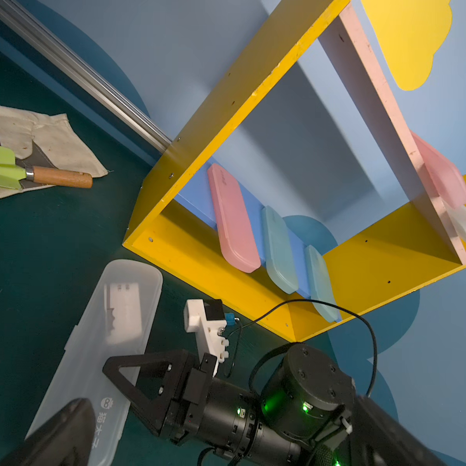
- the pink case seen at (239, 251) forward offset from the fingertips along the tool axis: 0.282 m
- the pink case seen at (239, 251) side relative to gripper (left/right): right
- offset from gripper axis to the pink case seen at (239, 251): right 0.025 m and down 0.083 m
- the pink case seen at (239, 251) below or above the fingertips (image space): above
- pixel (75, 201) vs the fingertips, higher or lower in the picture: higher
